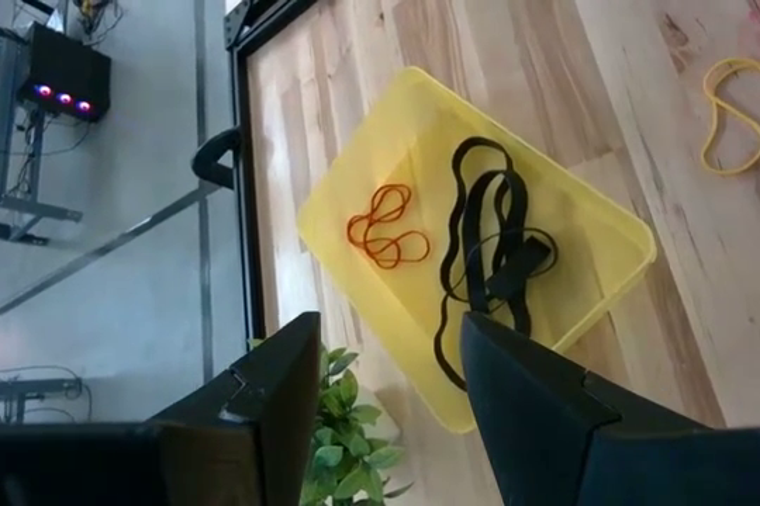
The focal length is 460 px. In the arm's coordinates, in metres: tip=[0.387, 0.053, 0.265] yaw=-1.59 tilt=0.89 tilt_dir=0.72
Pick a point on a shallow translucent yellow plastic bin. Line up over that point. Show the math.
Shallow translucent yellow plastic bin: pixel (421, 120)
Where the gripper would land: (626, 363)
Offset right in the picture ~ -0.136 m
Offset up in the picture ~ 0.229 m
Picture right, in the arm's axes = (cos(yaw), sin(yaw)) = (cos(-1.59), sin(-1.59)) = (-0.019, -1.000)
Picture up, in the arm's axes = (-sin(yaw), cos(yaw)) = (1.000, -0.019)
Move = offset right * picture right + offset up * picture up = -0.136 * (-0.019, -1.000) + 0.229 * (1.000, -0.019) = (0.232, 0.132) m
Target = tip + move = (0.387, 0.053) + (0.232, 0.132) = (0.619, 0.185) m
Distance to move = sqrt(0.232**2 + 0.132**2) = 0.267 m
Lined up already (within 0.02 m)? 0.267 >= 0.02, so no
